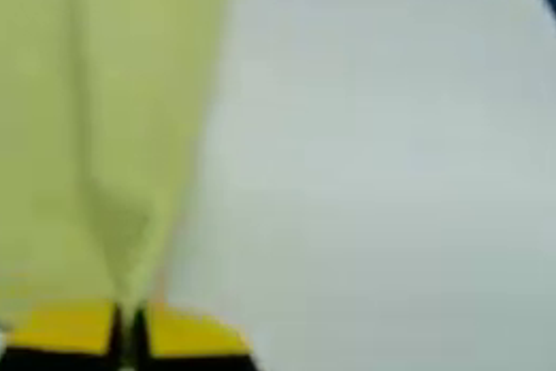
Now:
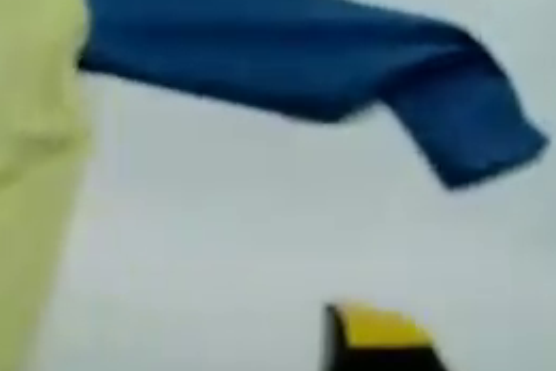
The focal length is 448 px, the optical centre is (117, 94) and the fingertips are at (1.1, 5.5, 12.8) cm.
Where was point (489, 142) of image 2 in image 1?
out of view
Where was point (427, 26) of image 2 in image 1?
out of view
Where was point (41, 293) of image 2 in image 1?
[209, 76]
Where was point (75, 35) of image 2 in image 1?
out of view
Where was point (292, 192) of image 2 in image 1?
[443, 4]
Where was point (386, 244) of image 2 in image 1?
[527, 71]
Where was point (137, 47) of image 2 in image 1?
out of view
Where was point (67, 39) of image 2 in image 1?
out of view
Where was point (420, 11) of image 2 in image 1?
out of view
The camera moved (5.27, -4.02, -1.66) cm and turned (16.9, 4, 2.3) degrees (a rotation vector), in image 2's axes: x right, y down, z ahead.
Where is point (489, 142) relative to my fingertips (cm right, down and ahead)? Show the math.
Match in image 1: out of view, so can't triangulate
Depth ≈ 17.7 cm
Right of the camera ≈ 19.8 cm
Down from the camera ≈ 2.5 cm
From the fingertips = (right, down, depth) - fingertips = (19.8, 2.5, 17.7) - (1.1, 5.5, 12.8) = (18.7, -3.0, 4.9) cm
Would the fingertips close on that exact spot? no
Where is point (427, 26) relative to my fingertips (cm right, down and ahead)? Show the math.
Match in image 1: out of view, so can't triangulate
Depth ≈ 23.4 cm
Right of the camera ≈ 19.7 cm
Down from the camera ≈ -4.3 cm
From the fingertips = (right, down, depth) - fingertips = (19.7, -4.3, 23.4) - (1.1, 5.5, 12.8) = (18.6, -9.8, 10.6) cm
Would the fingertips close on that exact spot? no
